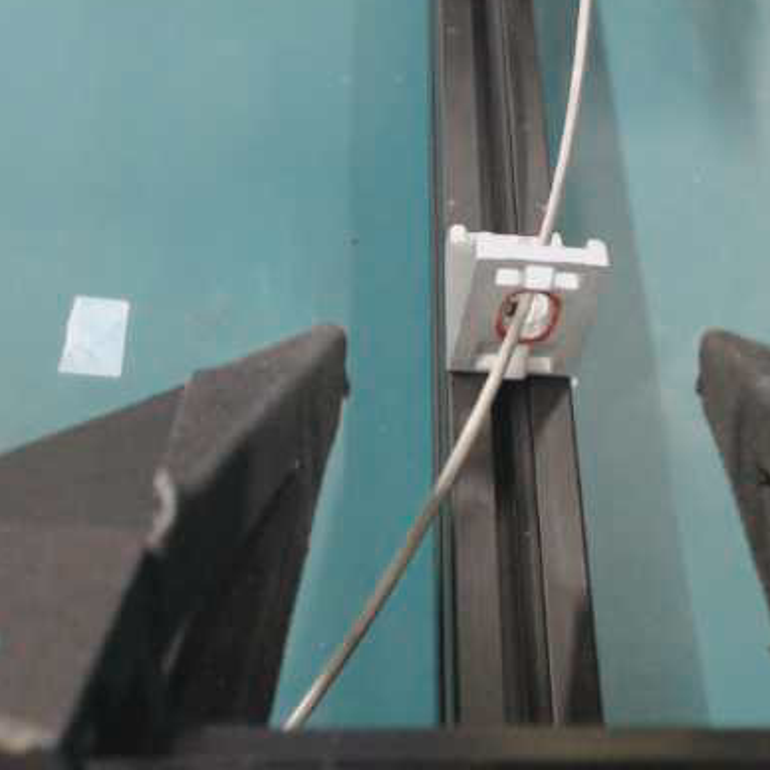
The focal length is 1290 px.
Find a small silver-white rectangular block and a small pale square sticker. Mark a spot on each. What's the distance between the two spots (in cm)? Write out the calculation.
Small silver-white rectangular block: at (491, 268), depth ≈ 17.9 cm
Small pale square sticker: at (98, 318), depth ≈ 23.8 cm
Gap across the image ≈ 7.3 cm
Depth gap = 23.8 − 17.9 = 5.9 cm
Distance = √(gap across the image² + depth gap²) = √(7.3² + 5.9²) = 9.4 cm
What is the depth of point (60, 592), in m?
0.074
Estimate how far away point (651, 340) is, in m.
0.258
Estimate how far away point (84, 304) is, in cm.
24.0
